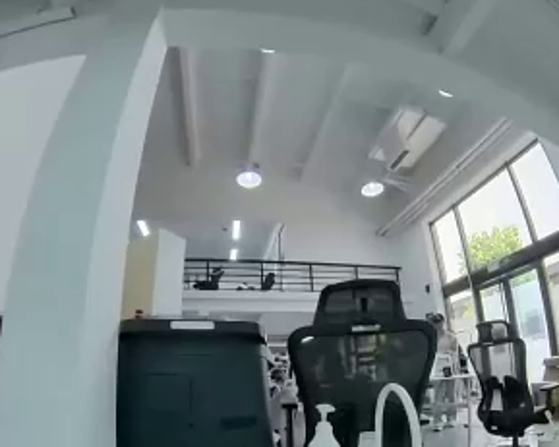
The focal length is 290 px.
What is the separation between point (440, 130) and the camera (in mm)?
5705

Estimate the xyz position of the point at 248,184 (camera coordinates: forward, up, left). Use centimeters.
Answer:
(643.3, 84.1, 65.2)

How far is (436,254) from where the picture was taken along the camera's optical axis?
6597 mm

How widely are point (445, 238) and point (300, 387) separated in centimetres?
668.9

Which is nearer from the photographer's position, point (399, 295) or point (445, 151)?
point (399, 295)

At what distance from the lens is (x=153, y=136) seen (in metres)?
6.375

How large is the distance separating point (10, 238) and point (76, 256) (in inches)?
53.00

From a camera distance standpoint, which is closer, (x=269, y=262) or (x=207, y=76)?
(x=207, y=76)

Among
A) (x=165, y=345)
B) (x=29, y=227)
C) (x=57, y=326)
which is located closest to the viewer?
(x=57, y=326)

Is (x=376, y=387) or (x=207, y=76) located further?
(x=207, y=76)

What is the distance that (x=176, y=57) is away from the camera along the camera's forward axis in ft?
16.970

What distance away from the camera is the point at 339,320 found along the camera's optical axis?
974mm

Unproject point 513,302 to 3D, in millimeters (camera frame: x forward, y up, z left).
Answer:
(4576, -1170, -4338)

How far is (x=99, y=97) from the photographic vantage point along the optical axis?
839mm

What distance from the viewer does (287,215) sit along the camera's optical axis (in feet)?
23.265

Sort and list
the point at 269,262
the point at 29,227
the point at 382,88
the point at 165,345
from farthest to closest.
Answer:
the point at 269,262 → the point at 382,88 → the point at 165,345 → the point at 29,227

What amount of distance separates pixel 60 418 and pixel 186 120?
6.497 meters

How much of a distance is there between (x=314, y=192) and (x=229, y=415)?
6.971 metres

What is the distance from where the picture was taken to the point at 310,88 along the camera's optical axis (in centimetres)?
577.9

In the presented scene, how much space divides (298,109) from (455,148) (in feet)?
10.384

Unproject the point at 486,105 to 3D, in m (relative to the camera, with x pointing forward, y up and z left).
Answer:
(1.782, 0.836, -1.338)

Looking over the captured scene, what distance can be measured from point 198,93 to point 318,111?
2408 mm

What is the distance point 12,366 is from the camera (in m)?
0.432
